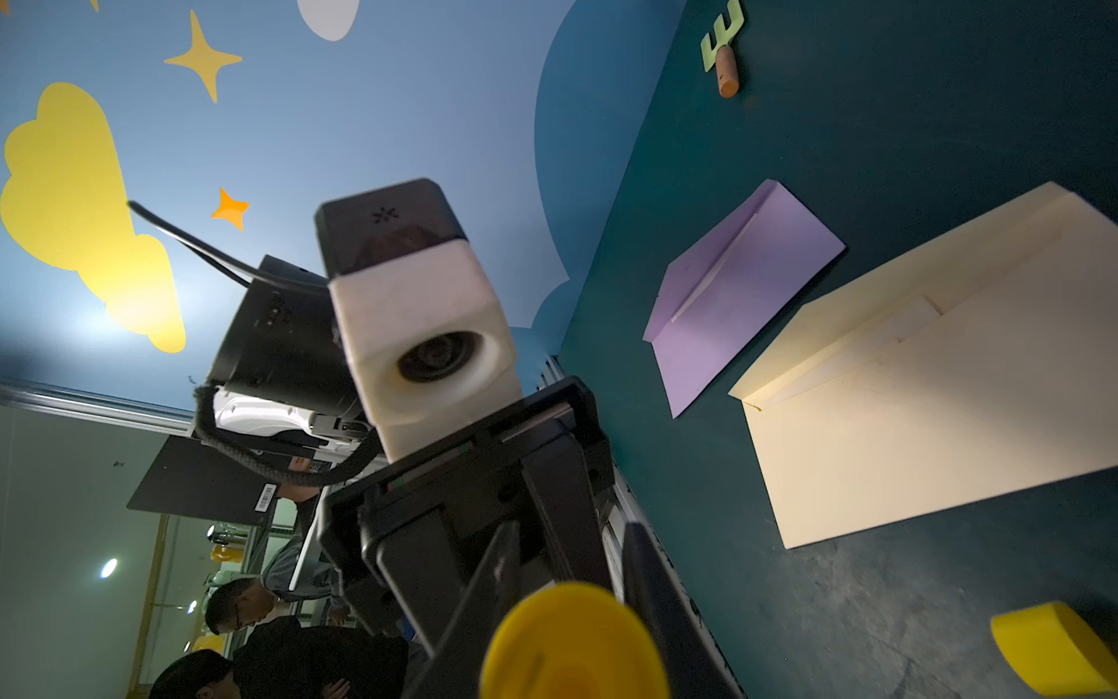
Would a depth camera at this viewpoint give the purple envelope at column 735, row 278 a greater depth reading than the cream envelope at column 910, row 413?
yes
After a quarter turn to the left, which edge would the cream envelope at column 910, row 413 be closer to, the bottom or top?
top
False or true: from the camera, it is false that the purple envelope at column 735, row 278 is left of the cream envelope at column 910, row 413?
false
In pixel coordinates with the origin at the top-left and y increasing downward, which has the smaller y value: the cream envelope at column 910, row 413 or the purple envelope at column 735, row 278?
the purple envelope
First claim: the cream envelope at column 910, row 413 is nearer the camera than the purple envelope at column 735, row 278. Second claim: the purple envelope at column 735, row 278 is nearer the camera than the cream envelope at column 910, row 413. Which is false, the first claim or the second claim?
the second claim
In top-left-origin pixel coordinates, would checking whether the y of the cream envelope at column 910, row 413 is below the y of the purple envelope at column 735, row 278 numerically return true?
no
